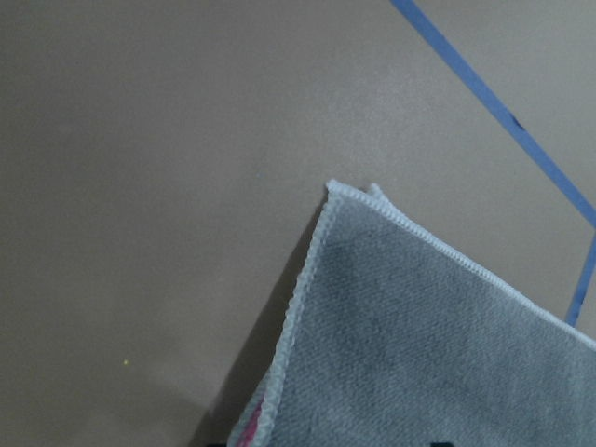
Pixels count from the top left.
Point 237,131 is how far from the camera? 16.5 centimeters.
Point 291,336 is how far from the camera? 16.5 centimeters.
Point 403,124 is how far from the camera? 20.1 centimeters.
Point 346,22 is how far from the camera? 18.8 centimeters.
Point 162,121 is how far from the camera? 15.3 centimeters.
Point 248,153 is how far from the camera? 16.7 centimeters.
